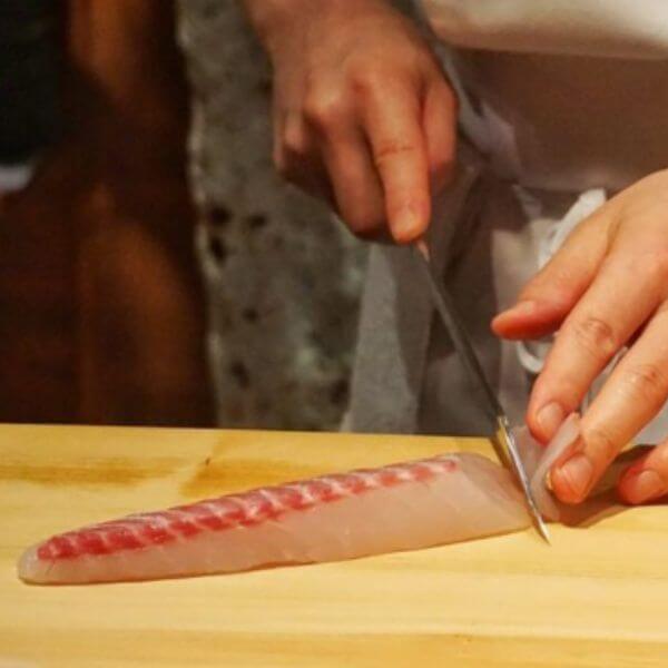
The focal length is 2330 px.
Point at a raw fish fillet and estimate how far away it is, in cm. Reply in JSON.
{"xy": [303, 523], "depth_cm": 91.6}
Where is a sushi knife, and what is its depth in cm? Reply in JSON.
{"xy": [482, 382], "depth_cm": 98.6}
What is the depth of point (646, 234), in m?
0.984
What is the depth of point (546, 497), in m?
0.944
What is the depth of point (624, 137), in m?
1.181
